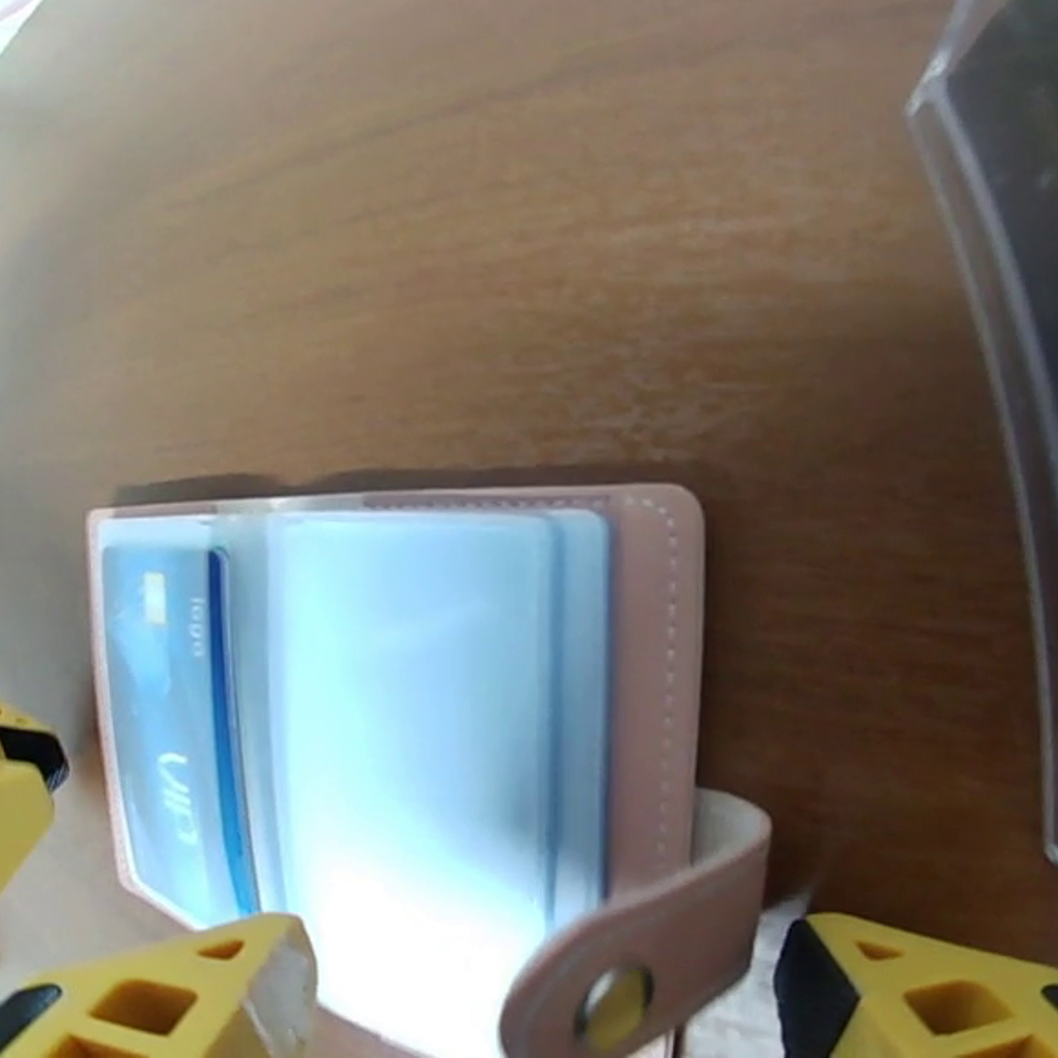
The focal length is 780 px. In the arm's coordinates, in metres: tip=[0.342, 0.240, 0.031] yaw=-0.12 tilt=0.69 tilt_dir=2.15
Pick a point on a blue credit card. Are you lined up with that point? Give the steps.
Blue credit card: pixel (174, 725)
Spot straight below the gripper: (593, 937)
Gap right in the picture: about -0.104 m
Gap up in the picture: about 0.015 m
Picture right, in the arm's axes = (cos(yaw), sin(yaw)) = (cos(-0.12), sin(-0.12)) = (0.993, -0.120)
Picture up, in the arm's axes = (-sin(yaw), cos(yaw)) = (0.120, 0.993)
Move = gap right * picture right + gap up * picture up = -0.104 * (0.993, -0.120) + 0.015 * (0.120, 0.993) = (-0.101, 0.027) m
New position = tip + move = (0.342, 0.240) + (-0.101, 0.027) = (0.241, 0.267) m
Distance to move = sqrt((-0.101)^2 + 0.027^2) = 0.105 m
Lined up (within 0.02 m)? 0.105 >= 0.02, so no
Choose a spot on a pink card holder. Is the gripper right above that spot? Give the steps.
Pink card holder: pixel (621, 975)
Spot straight below the gripper: (593, 937)
Gap right in the picture: about 0.010 m
Gap up in the picture: about 0.002 m
Picture right, in the arm's axes = (cos(yaw), sin(yaw)) = (cos(-0.12), sin(-0.12)) = (0.993, -0.120)
Picture up, in the arm's axes = (-sin(yaw), cos(yaw)) = (0.120, 0.993)
Move = gap right * picture right + gap up * picture up = 0.010 * (0.993, -0.120) + 0.002 * (0.120, 0.993) = (0.010, 0.001) m
New position = tip + move = (0.342, 0.240) + (0.010, 0.001) = (0.352, 0.241) m
Distance to move = sqrt(0.010^2 + 0.001^2) = 0.010 m
Lined up (within 0.02 m)? 0.010 < 0.02, so yes
